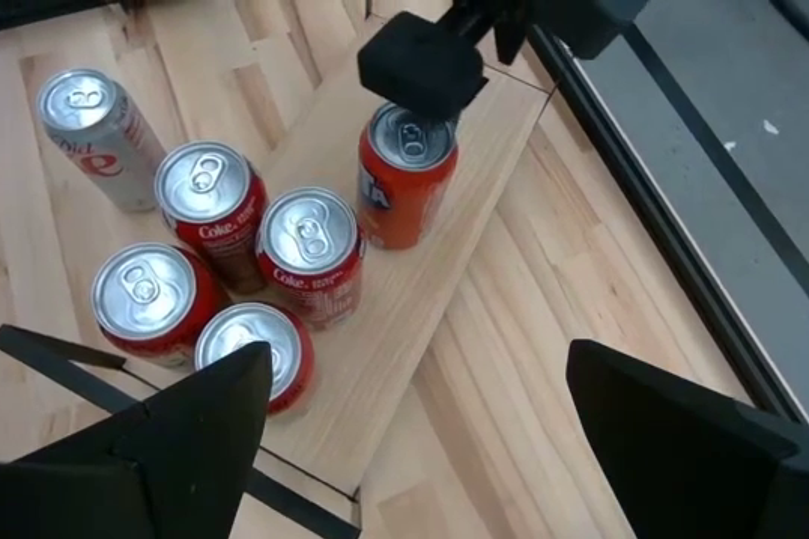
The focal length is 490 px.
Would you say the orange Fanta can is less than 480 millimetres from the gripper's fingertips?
Yes
